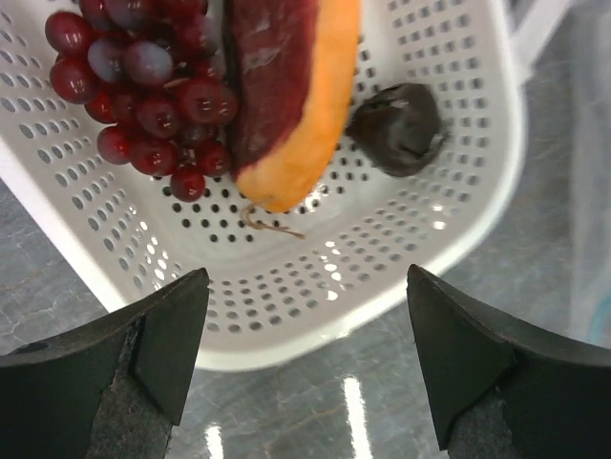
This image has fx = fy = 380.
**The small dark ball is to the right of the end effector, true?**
yes

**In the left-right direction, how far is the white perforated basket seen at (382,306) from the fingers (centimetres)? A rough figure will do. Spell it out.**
four centimetres to the right

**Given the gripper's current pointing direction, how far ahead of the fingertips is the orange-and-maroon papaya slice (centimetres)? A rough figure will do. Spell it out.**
thirteen centimetres

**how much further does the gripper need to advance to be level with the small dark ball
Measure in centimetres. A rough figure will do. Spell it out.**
eleven centimetres

